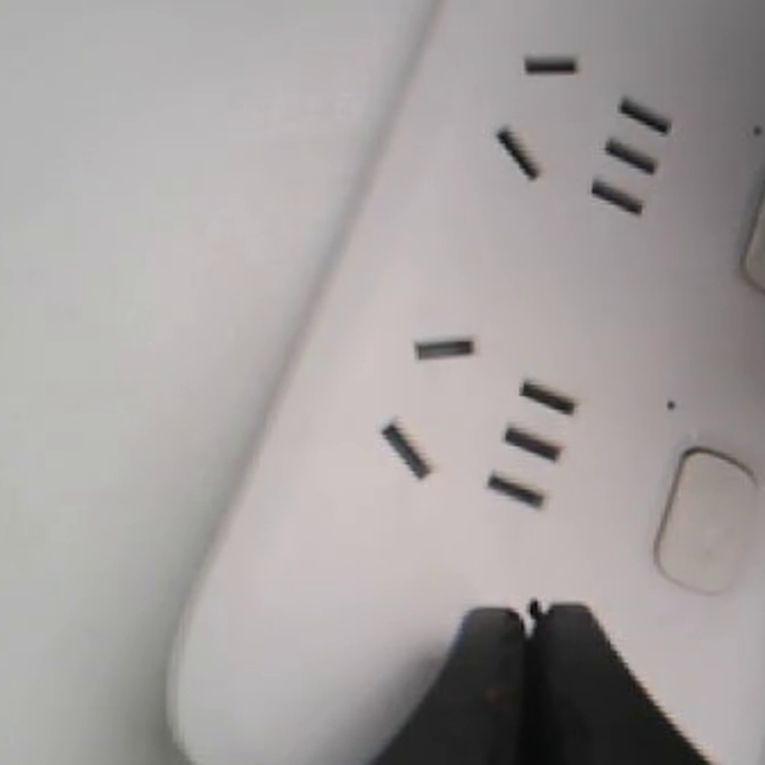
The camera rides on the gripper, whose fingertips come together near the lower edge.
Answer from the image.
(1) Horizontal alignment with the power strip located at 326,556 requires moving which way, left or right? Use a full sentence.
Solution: To grasp the power strip located at 326,556, the jaws have to slide left.
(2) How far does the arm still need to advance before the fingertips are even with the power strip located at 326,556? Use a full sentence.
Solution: The forward offset of the power strip located at 326,556 from the gripper's fingertips along the tool axis is 0.02 m.
